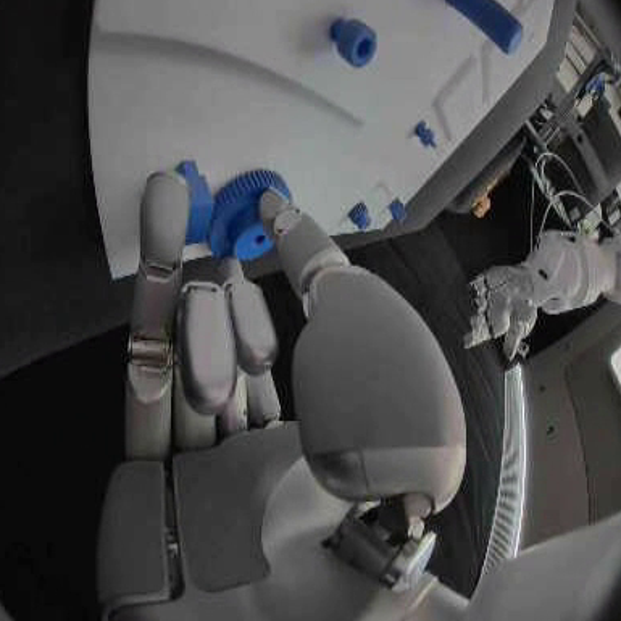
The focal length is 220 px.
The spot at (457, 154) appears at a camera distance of 12.0in.
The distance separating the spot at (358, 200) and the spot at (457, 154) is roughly 10.5in.
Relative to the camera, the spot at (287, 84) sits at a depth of 3.0in.
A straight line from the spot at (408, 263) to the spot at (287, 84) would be 58.2in long.
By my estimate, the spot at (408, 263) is 54.5in from the camera.
